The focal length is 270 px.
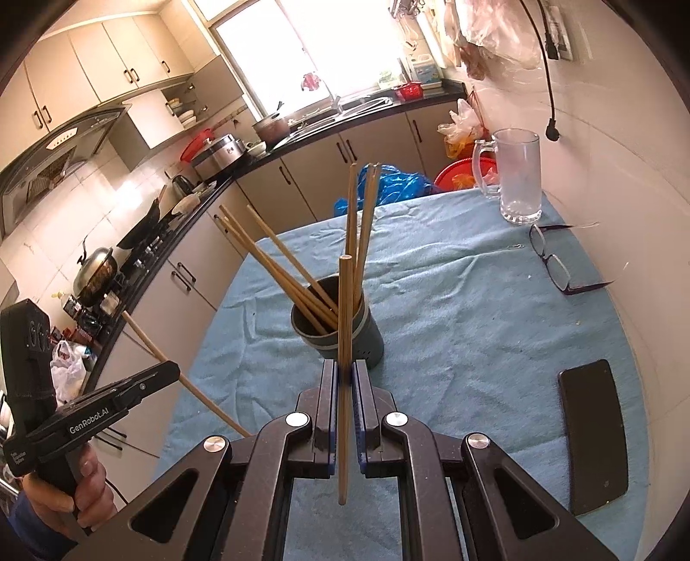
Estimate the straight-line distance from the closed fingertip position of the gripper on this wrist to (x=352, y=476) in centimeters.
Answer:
18.3

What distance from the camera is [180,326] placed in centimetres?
101.1

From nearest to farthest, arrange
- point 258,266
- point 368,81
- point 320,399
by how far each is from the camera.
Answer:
point 320,399 < point 258,266 < point 368,81

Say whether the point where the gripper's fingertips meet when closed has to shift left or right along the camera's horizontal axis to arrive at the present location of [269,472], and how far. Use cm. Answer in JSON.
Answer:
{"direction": "left", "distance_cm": 1.9}

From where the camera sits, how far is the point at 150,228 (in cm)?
106.8

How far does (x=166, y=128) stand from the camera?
1.154 m

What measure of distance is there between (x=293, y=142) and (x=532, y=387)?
150.4 centimetres

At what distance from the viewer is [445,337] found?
0.301 metres

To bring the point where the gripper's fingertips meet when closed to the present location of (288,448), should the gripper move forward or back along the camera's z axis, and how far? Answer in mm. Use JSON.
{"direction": "back", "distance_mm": 62}

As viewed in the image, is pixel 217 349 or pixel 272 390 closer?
pixel 272 390

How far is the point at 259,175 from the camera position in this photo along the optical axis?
1424mm

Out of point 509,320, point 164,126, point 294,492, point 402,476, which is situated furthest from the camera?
point 164,126

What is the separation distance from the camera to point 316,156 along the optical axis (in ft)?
4.267

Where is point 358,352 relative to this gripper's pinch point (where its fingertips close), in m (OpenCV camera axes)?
(0.018, 0.022, 0.150)

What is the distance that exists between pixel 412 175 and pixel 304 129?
3.797 ft

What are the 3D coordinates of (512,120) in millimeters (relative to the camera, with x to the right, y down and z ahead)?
(552, -568, 567)

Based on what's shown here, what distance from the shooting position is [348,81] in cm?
138.0

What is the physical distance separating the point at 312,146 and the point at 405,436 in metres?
1.477

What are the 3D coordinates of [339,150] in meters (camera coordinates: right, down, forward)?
(-0.006, -0.789, 1.259)

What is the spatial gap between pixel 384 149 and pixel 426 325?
3.992ft

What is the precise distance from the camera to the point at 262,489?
0.049 meters

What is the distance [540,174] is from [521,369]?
29.8 centimetres

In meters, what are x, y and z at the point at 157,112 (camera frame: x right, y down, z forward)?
(-1.162, -1.179, 1.056)

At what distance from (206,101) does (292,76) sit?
69.2 cm

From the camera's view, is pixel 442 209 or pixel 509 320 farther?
pixel 442 209

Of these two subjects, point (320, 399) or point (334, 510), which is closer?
point (320, 399)

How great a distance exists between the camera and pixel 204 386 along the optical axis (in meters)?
0.402
